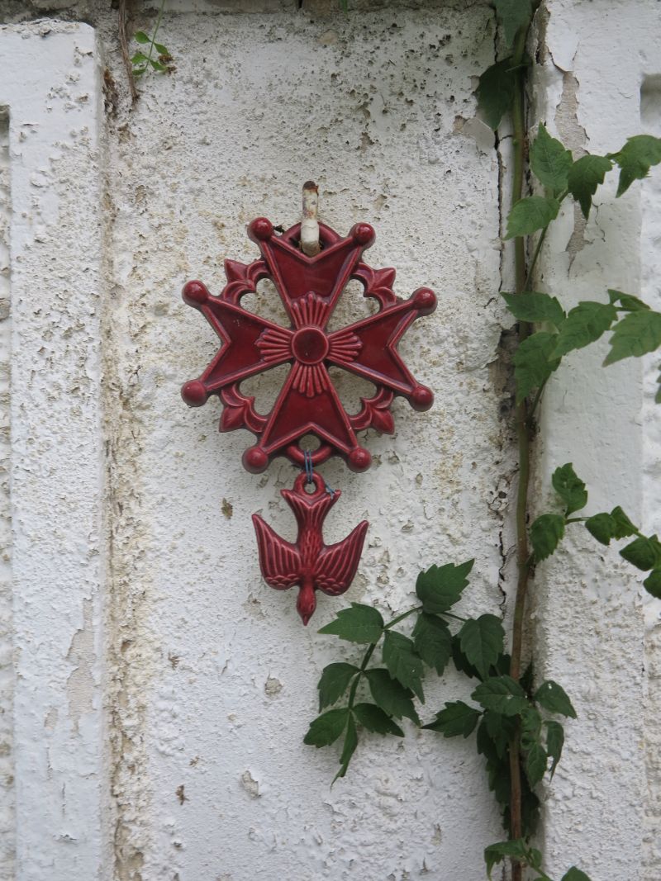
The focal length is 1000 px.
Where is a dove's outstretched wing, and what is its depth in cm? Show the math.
Position in the image: (340, 562)
Edges: (324, 592), (366, 520)
Size in pixels = sqrt((366 - 324)^2 + (592 - 520)^2) = 83 px
Physical size: about 7.1 cm
Distance = focal length * physical size / size in pixels = 1000 * 7.1 / 83 = 85.5 cm
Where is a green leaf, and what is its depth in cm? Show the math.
Position in the image: (583, 326)
Edges: (551, 354), (610, 304)
Size in pixels = sqrt((610 - 551)^2 + (354 - 304)^2) = 77 px
Physical size: about 6.0 cm
Distance = focal length * physical size / size in pixels = 1000 * 6.0 / 77 = 77.9 cm
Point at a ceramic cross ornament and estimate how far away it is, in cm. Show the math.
Position in the image: (308, 383)
Edges: (298, 224), (305, 622)
Size in pixels = sqrt((305 - 298)^2 + (622 - 224)^2) = 398 px
Physical size: about 34.0 cm
Distance = focal length * physical size / size in pixels = 1000 * 34.0 / 398 = 85.4 cm
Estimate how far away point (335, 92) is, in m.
0.904
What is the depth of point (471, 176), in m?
0.908
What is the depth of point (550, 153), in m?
0.821
